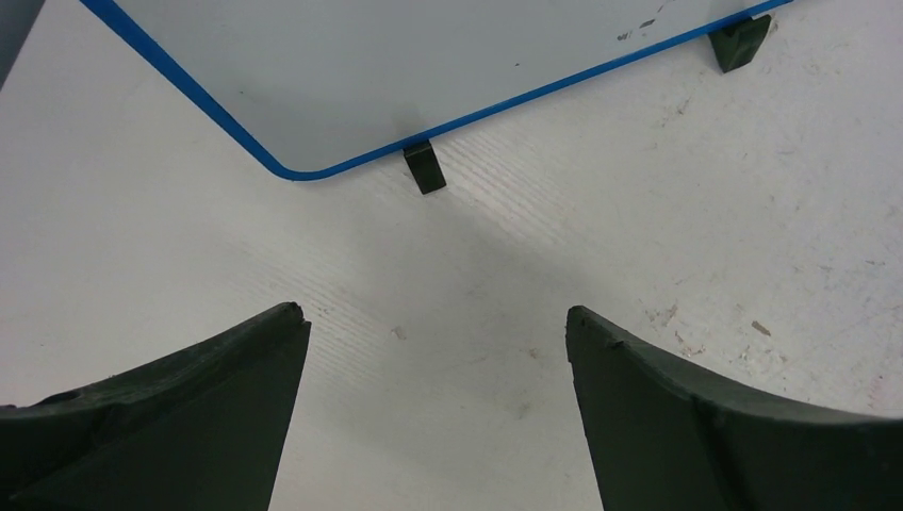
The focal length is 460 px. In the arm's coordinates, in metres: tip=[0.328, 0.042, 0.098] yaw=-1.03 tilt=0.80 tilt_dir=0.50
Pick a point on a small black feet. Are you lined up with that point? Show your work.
Small black feet: pixel (738, 39)
Spot straight below the gripper: (432, 279)
Error right in the picture ≈ 0.138 m
Error up in the picture ≈ 0.113 m
Picture right, in the arm's axes = (cos(yaw), sin(yaw)) = (cos(-1.03), sin(-1.03)) = (0.515, -0.857)
Picture up, in the arm's axes = (-sin(yaw), cos(yaw)) = (0.857, 0.515)
Move = error right * picture right + error up * picture up = 0.138 * (0.515, -0.857) + 0.113 * (0.857, 0.515) = (0.168, -0.060) m
Goal = tip + move = (0.328, 0.042) + (0.168, -0.060) = (0.496, -0.018) m
Length of the move = sqrt(0.168^2 + (-0.060)^2) = 0.178 m
Lined up (within 0.02 m)? 0.178 >= 0.02, so no
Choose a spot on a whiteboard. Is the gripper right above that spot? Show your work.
Whiteboard: pixel (333, 80)
Spot straight below the gripper: (432, 279)
Error right in the picture ≈ -0.035 m
Error up in the picture ≈ 0.079 m
Picture right, in the arm's axes = (cos(yaw), sin(yaw)) = (cos(-1.03), sin(-1.03)) = (0.515, -0.857)
Picture up, in the arm's axes = (-sin(yaw), cos(yaw)) = (0.857, 0.515)
Move = error right * picture right + error up * picture up = -0.035 * (0.515, -0.857) + 0.079 * (0.857, 0.515) = (0.050, 0.071) m
Goal = tip + move = (0.328, 0.042) + (0.050, 0.071) = (0.378, 0.113) m
Length of the move = sqrt(0.050^2 + 0.071^2) = 0.087 m
Lined up (within 0.02 m)? 0.087 >= 0.02, so no
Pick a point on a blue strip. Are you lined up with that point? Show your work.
Blue strip: pixel (142, 45)
Spot straight below the gripper: (432, 279)
Error right in the picture ≈ -0.080 m
Error up in the picture ≈ 0.077 m
Picture right, in the arm's axes = (cos(yaw), sin(yaw)) = (cos(-1.03), sin(-1.03)) = (0.515, -0.857)
Picture up, in the arm's axes = (-sin(yaw), cos(yaw)) = (0.857, 0.515)
Move = error right * picture right + error up * picture up = -0.080 * (0.515, -0.857) + 0.077 * (0.857, 0.515) = (0.025, 0.108) m
Goal = tip + move = (0.328, 0.042) + (0.025, 0.108) = (0.353, 0.150) m
Length of the move = sqrt(0.025^2 + 0.108^2) = 0.111 m
Lined up (within 0.02 m)? 0.111 >= 0.02, so no
